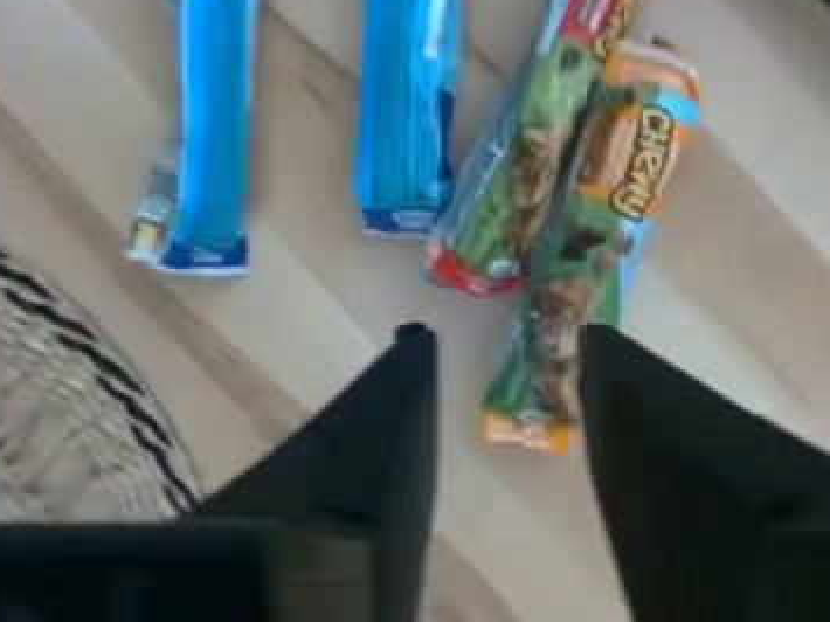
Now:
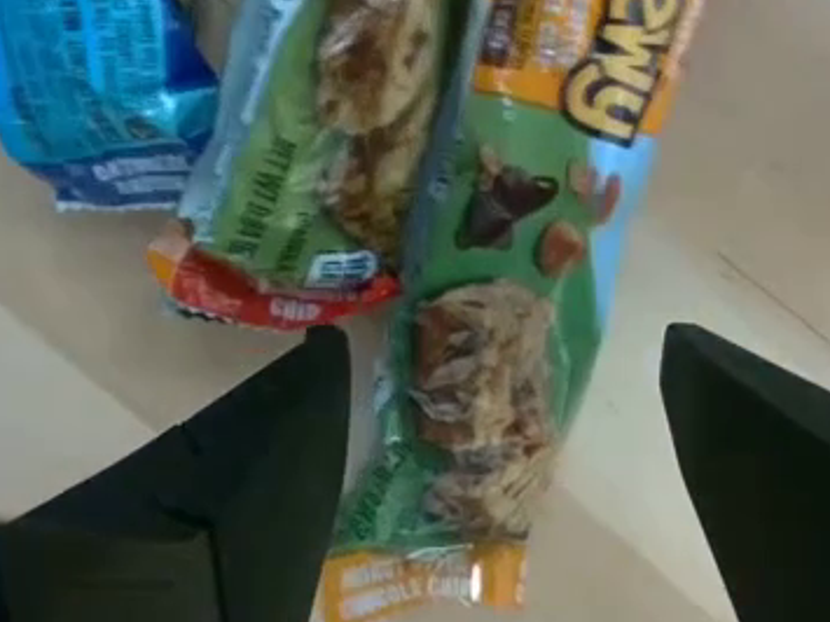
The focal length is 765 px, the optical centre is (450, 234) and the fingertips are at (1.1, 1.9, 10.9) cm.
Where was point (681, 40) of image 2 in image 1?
[663, 180]
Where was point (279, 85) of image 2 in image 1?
[493, 183]
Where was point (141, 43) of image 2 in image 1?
[430, 159]
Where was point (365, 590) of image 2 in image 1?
[497, 429]
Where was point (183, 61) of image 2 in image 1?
[443, 169]
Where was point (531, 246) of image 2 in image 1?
[593, 262]
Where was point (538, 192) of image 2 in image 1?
[599, 238]
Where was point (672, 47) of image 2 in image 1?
[659, 182]
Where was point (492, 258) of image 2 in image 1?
[575, 266]
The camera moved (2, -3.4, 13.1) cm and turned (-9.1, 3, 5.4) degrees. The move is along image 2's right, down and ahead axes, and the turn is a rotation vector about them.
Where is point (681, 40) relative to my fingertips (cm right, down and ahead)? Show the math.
Match in image 1: (663, 180)
Lens distortion: too large to triangulate
Depth ≈ 9.8 cm
Right of the camera = (x − centre x) × depth ÷ focal length = (681 − 450) × 9.8 ÷ 765 = 3.0 cm
Down from the camera = (y − centre y) × depth ÷ focal length = (40 − 234) × 9.8 ÷ 765 = -2.5 cm
From the fingertips = (right, down, depth) − fingertips = (3.0, -2.5, 9.8) − (1.1, 1.9, 10.9) = (1.9, -4.4, -1.1) cm
Between the fingers? no
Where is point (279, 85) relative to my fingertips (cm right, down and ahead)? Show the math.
Match in image 1: (493, 183)
Lens distortion: small
Corrected for the turn = (493, 183) rotated by (9.1, -3, -5.4) degrees = (443, 57)
Disparity in x = 443 − 279 = 164 px
Pixels from centre = 443 − 450 = -7 px
Depth = (focal length × move right − pixels from centre × move ahead) ÷ disparity = (765 × 2 − (-7) × 13.1) ÷ 164 = (1530 − (-91.7)) ÷ 164 = 1621.7 ÷ 164 = 9.9 cm
Right of the camera = (x − centre x) × depth ÷ focal length = (279 − 450) × 9.9 ÷ 765 = -2.2 cm
Down from the camera = (y − centre y) × depth ÷ focal length = (85 − 234) × 9.9 ÷ 765 = -1.9 cm
From the fingertips = (right, down, depth) − fingertips = (-2.2, -1.9, 9.9) − (1.1, 1.9, 10.9) = (-3.3, -3.8, -1.0) cm
Between the fingers? no
